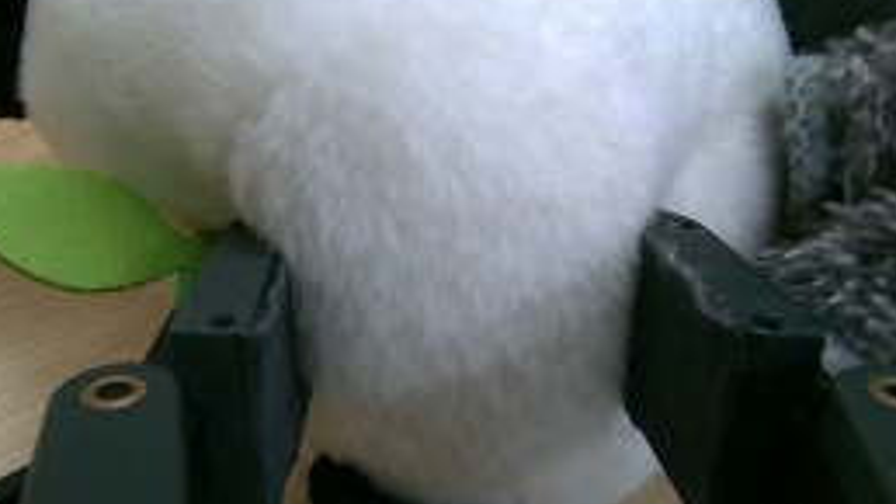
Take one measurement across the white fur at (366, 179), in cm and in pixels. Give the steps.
Actual span ≈ 8.8 cm
Opposite edges: (126, 179), (772, 179)
Span in pixels = 772 - 126 = 646 px
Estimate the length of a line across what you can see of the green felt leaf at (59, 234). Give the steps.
Actual span ≈ 1.6 cm
Opposite edges: (50, 282), (73, 170)
Span in pixels = sqrt((73 - 50)^2 + (282 - 170)^2) = 114 px
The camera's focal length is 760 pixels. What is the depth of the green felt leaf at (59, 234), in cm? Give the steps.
Distance from the camera = focal length * actual span / span in pixels = 760 * 1.6 / 114 = 10.7 cm
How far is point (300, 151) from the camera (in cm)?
8.2
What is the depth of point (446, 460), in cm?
9.2
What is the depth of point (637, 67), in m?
0.09
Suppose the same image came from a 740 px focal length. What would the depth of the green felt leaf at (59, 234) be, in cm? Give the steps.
Distance from the camera = focal length * actual span / span in pixels = 740 * 1.6 / 114 = 10.4 cm
